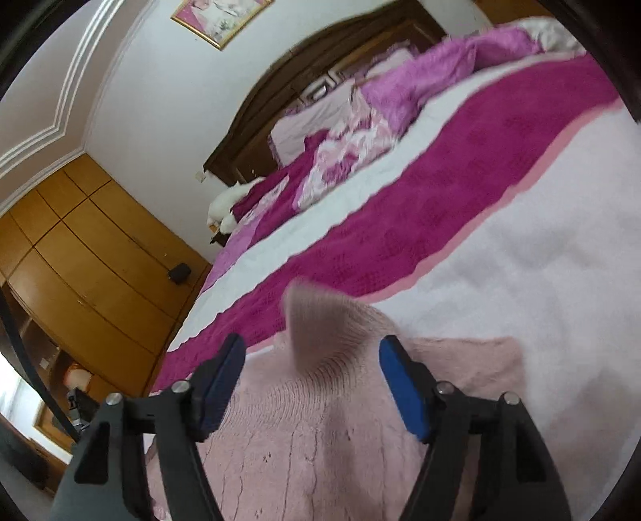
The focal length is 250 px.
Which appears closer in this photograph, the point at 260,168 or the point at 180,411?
the point at 180,411

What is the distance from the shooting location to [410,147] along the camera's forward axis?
30.7 centimetres

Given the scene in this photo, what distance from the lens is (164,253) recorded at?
2.150 m

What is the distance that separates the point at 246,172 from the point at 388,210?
166.6 centimetres

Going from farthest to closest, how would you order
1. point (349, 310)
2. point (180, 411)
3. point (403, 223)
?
point (403, 223)
point (349, 310)
point (180, 411)

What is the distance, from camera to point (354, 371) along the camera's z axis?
15.6 cm

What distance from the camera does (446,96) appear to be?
0.248 metres

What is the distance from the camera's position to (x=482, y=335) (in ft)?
0.329

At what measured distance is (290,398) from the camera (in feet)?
0.605

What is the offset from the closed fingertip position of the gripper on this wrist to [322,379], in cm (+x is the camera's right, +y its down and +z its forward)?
(0.9, 4.2, 4.2)

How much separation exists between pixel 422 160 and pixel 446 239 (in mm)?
151

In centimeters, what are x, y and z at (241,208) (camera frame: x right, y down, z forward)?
(-44.6, -43.6, 154.8)

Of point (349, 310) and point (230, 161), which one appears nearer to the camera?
point (349, 310)

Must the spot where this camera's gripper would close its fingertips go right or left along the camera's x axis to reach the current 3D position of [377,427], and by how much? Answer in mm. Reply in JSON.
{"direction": "right", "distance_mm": 38}

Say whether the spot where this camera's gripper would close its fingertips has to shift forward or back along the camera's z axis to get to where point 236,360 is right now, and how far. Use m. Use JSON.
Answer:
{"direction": "back", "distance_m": 0.026}

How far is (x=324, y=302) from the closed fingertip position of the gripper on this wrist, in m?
0.036

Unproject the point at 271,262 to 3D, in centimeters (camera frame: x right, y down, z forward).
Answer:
(-7.5, -2.3, 48.4)

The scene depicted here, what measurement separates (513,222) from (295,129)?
153.2 centimetres

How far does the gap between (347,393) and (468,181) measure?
0.190 m

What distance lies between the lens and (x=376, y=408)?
0.126m

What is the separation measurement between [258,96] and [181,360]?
1668 mm

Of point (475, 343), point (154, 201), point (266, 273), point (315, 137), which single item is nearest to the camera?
point (475, 343)

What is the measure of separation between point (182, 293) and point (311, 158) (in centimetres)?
194.4

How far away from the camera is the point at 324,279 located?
0.881ft

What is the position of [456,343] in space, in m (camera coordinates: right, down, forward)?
(0.079, 0.037, 0.110)

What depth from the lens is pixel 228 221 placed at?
169.2 cm

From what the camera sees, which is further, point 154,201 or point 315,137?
point 154,201
